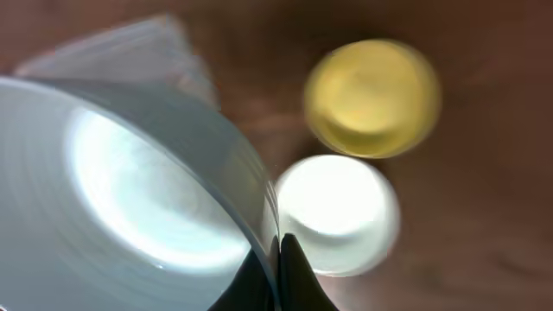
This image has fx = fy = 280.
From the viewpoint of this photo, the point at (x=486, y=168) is 0.30 m away.
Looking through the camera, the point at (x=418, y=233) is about 0.31 m away.
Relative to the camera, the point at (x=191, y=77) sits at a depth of 0.35 m.
